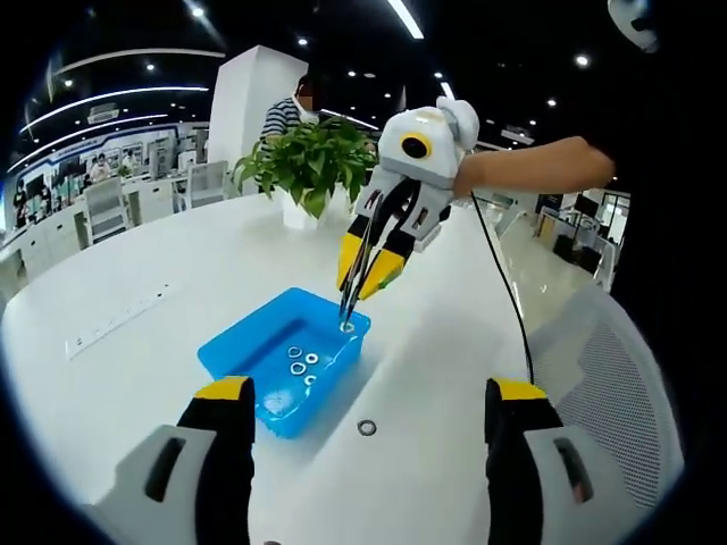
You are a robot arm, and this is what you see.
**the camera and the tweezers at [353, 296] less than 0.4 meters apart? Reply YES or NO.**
YES

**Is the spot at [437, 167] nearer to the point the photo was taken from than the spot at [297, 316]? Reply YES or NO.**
YES

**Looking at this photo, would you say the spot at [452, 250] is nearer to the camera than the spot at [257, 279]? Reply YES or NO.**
NO

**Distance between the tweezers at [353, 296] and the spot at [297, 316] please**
approx. 0.16 meters

